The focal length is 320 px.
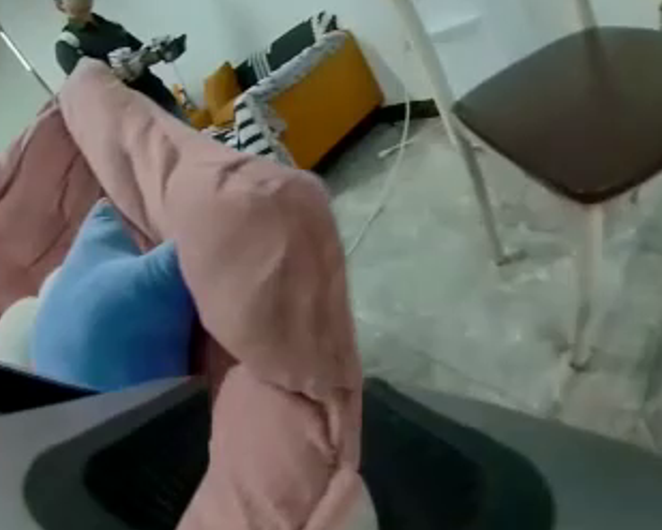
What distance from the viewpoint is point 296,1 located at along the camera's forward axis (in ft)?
4.113

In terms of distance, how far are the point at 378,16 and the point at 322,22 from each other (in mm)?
288

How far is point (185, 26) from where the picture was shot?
6.258 ft

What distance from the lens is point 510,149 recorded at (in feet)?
1.151

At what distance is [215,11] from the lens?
1.602 meters

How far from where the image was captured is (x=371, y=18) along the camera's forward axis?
3.732 feet

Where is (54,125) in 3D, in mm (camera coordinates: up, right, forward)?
(268, -543, 461)

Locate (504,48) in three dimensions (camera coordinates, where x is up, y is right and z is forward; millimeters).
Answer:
(558, 484, 714)

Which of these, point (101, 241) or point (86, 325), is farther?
point (101, 241)

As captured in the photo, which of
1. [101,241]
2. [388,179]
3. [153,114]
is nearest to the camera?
[101,241]

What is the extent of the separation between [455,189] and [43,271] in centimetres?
111.1

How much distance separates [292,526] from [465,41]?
1052 mm

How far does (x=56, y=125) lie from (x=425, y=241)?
3.138ft

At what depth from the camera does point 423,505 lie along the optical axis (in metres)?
0.075

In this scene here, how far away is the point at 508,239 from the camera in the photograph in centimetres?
78.3

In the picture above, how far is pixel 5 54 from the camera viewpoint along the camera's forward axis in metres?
1.738

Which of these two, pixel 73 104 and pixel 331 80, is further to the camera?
pixel 331 80
